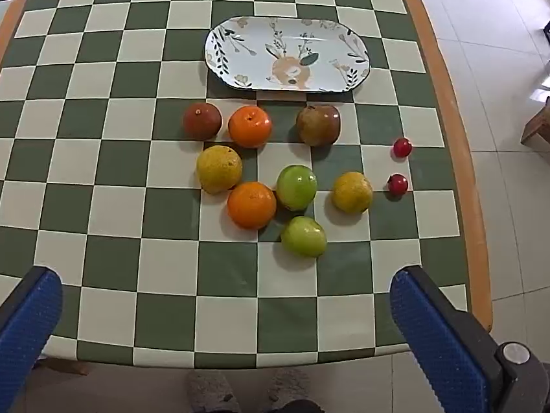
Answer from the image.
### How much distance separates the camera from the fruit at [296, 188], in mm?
Looks like 511mm.

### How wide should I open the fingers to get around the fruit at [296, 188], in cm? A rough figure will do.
Close to 6cm.

